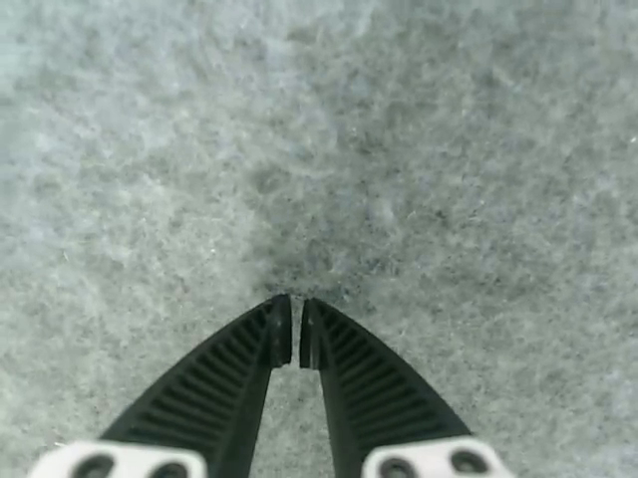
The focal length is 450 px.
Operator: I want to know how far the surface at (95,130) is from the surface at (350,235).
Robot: 2.8 in
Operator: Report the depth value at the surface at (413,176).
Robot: 4.6 in
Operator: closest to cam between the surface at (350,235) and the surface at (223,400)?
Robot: the surface at (223,400)
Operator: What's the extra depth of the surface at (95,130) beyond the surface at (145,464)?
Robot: 1.8 in
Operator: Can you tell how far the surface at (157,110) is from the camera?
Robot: 4.5 in
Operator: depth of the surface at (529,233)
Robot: 4.7 in
